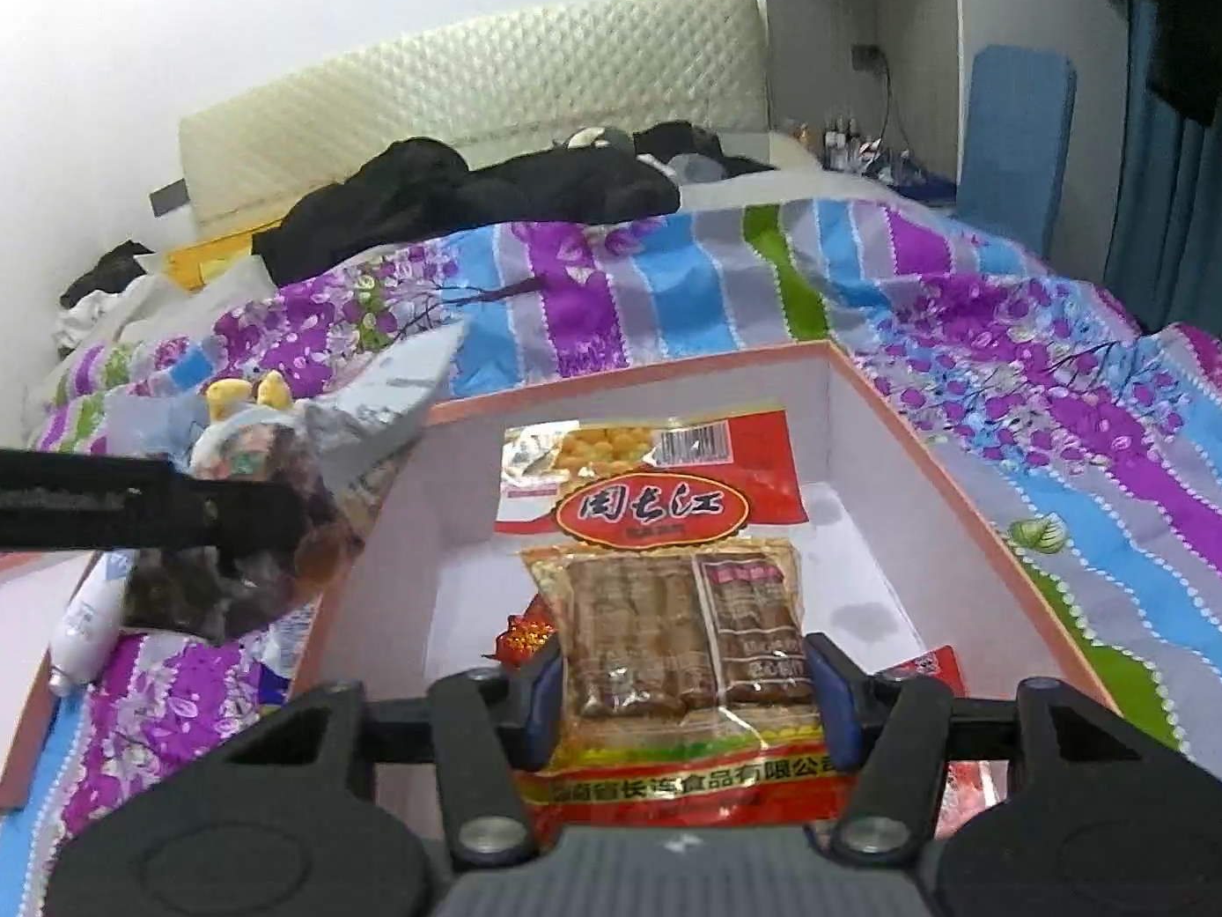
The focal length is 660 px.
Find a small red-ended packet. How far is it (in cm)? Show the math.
Location: (673, 480)
Endpoints: (500, 491), (796, 471)
Span in the image = √((796 - 500)² + (491 - 471)²) = 297 px
True span ≈ 8.6 cm
Depth = focal length × true span / span in the image = 660 × 8.6 / 297 = 19.1 cm
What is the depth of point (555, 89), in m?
1.601
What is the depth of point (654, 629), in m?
0.140
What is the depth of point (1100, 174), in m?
1.670
